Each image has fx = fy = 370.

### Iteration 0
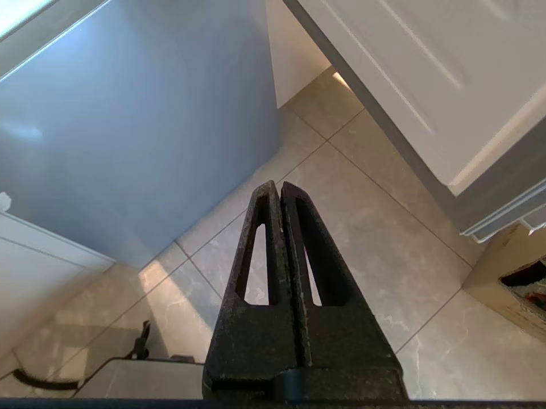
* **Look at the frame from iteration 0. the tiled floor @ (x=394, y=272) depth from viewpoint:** 115.5 cm
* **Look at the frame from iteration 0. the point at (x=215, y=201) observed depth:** 120.2 cm

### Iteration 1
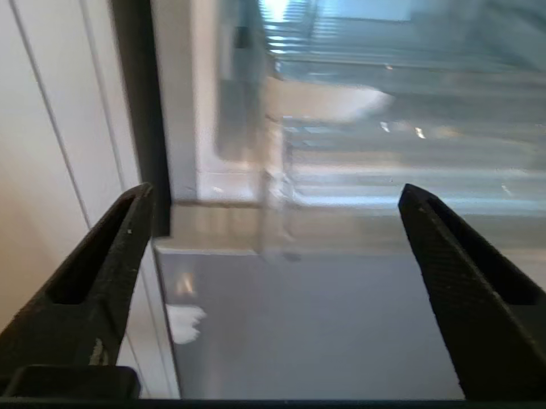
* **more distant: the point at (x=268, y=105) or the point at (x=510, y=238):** the point at (x=510, y=238)
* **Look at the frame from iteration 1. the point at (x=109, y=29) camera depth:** 29.2 cm
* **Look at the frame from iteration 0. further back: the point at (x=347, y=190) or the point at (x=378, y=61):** the point at (x=347, y=190)
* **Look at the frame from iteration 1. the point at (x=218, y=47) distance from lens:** 29.8 cm
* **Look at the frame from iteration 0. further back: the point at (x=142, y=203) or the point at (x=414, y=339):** the point at (x=414, y=339)
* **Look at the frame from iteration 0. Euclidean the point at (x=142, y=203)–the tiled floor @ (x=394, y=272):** 76.9 cm
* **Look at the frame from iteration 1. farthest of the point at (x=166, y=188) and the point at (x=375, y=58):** the point at (x=166, y=188)
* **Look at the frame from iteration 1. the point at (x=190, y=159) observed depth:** 36.3 cm
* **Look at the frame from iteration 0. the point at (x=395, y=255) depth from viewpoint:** 117.3 cm
